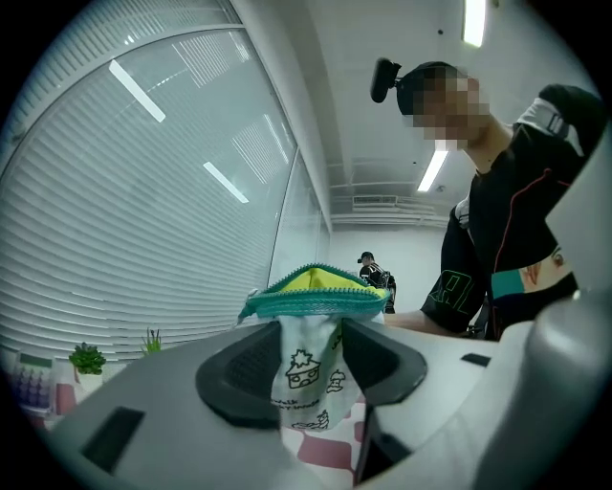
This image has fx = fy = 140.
Let me know the depth of the point at (316, 124). Answer in feet. Leave out the unit.
5.9

If I'm looking through this camera, how far away is the point at (319, 177) (feet)? Leave out the unit.
6.7

From where this photo was taken, how far away is the point at (190, 202) (feet)? Leave out the unit.
1.3

Checking: how far is the point at (264, 278) from the point at (361, 188) (feet)? Leave out the unit.
9.3

Distance, the point at (318, 191) to the point at (394, 269) (feet)? Leave out the unit.
7.5

depth of the point at (394, 269)
Answer in feet. Leave out the unit.
9.3

Check if the point at (264, 278) is closer to camera than the point at (361, 188). True or false?
true

